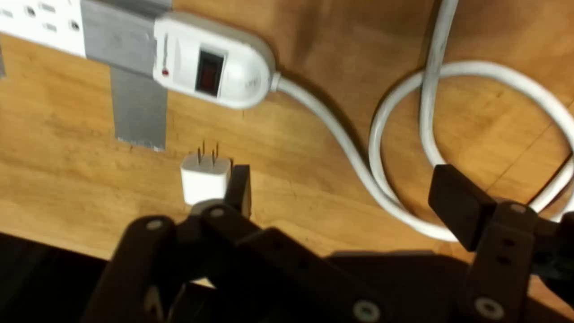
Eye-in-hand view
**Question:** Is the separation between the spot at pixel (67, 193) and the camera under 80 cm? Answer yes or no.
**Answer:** yes

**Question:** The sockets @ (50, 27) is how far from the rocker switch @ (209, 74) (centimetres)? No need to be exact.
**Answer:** 11 cm

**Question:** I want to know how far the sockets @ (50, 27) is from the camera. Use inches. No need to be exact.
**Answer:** 9 in

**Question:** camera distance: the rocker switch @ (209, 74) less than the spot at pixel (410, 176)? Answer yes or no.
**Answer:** yes

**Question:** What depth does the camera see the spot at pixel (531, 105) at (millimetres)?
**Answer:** 242 mm

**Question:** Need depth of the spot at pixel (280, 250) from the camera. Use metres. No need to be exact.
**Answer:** 0.08 m

